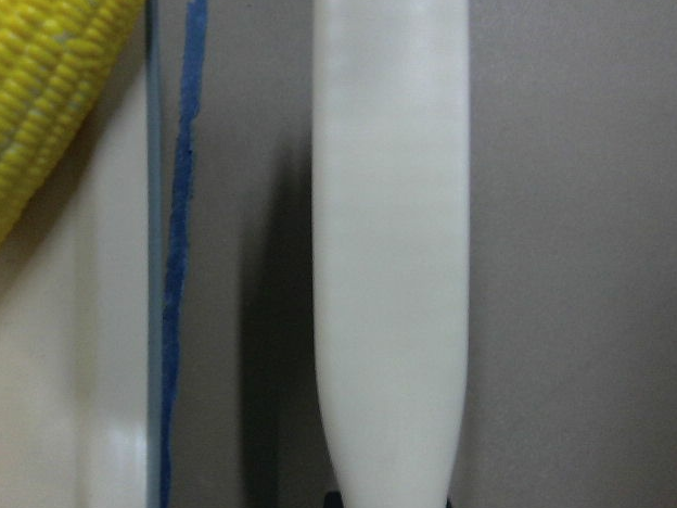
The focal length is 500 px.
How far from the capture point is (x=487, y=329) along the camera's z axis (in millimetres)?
230

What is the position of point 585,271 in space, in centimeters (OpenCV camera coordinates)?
(11.4, 0.8, 23.1)

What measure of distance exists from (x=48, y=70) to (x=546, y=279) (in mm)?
215

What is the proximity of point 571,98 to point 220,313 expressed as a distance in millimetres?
191

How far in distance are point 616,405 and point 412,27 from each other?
0.20 metres

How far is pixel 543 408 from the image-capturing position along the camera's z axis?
228mm

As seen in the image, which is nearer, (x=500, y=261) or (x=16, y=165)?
(x=16, y=165)

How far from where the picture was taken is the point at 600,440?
0.747 ft

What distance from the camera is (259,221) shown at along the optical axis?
0.763ft

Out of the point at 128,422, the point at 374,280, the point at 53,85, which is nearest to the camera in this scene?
the point at 374,280

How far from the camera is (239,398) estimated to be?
230mm

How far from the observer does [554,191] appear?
0.23 meters

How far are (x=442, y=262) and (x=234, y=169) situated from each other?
0.462 feet

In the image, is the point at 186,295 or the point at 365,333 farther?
the point at 186,295

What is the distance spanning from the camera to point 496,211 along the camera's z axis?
232 millimetres

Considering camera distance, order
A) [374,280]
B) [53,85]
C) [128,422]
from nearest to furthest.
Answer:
[374,280]
[53,85]
[128,422]

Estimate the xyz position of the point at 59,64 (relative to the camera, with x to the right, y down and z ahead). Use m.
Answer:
(-0.093, -0.063, 0.168)

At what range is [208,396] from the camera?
0.23 meters

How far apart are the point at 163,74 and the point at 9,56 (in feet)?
0.27

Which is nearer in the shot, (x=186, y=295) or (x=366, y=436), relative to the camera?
(x=366, y=436)

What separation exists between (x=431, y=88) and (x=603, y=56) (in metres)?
0.16

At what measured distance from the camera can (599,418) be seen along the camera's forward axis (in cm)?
22.8

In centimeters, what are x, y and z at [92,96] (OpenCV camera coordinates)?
(-9.1, -5.8, 18.5)
